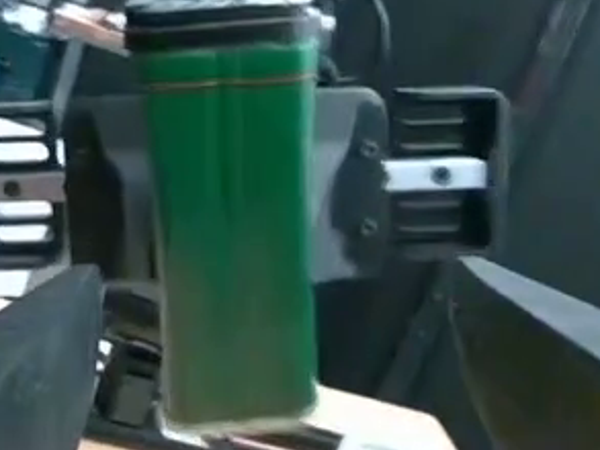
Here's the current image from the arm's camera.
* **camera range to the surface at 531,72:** 1.22m
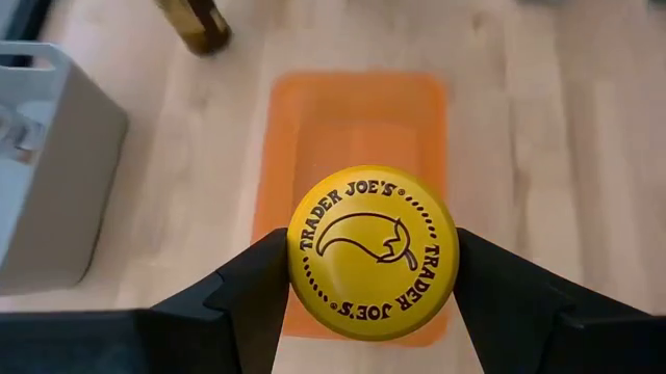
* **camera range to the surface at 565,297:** 0.06m
